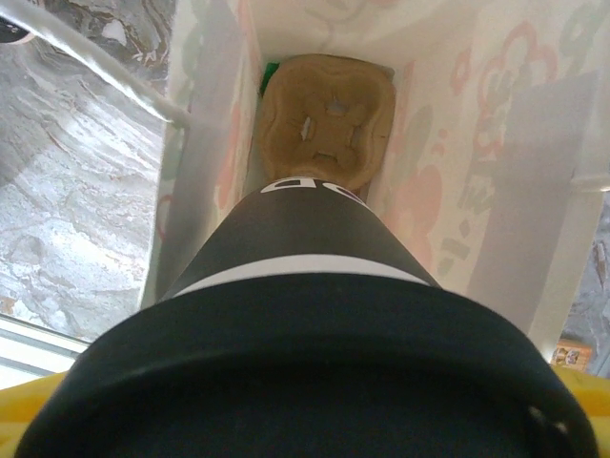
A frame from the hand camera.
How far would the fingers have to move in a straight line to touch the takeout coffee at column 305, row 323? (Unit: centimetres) About 5 centimetres straight-line.
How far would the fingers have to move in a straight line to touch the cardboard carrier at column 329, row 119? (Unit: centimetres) About 24 centimetres straight-line.
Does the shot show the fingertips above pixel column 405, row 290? No.
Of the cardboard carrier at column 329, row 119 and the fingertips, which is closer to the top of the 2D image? The cardboard carrier at column 329, row 119 is closer to the top edge than the fingertips.
